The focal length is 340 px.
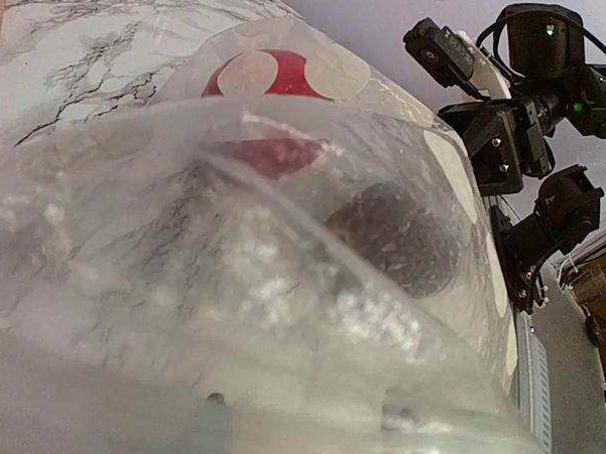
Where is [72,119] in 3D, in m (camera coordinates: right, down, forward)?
(-0.126, -0.059, 0.150)

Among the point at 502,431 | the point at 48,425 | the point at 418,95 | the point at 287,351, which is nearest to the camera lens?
the point at 48,425

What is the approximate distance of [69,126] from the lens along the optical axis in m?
0.146

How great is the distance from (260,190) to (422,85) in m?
0.475

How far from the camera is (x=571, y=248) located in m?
0.337

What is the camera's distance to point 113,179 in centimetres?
14.8

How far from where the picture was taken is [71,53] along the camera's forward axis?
17.3 cm

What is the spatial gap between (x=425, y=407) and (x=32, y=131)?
10.47 inches

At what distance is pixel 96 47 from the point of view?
0.189 metres

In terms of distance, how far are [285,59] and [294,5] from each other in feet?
1.625

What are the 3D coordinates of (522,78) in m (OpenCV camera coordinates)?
(0.188, -0.128, 0.230)

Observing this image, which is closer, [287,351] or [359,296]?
[287,351]

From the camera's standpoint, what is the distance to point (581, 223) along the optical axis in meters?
0.311

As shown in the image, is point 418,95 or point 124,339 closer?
point 124,339

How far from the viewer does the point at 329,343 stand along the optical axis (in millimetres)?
165

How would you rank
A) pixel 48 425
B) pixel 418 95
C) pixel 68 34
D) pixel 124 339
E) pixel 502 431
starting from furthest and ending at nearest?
pixel 418 95 > pixel 502 431 > pixel 68 34 > pixel 124 339 > pixel 48 425

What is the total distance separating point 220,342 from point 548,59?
304 millimetres

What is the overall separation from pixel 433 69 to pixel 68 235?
0.859ft

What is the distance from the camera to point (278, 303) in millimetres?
164

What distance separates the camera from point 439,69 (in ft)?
0.744

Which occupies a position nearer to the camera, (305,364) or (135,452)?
(135,452)

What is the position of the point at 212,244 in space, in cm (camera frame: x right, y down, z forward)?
(-4.4, 0.8, 16.3)

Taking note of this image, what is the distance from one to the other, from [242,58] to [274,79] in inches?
0.95
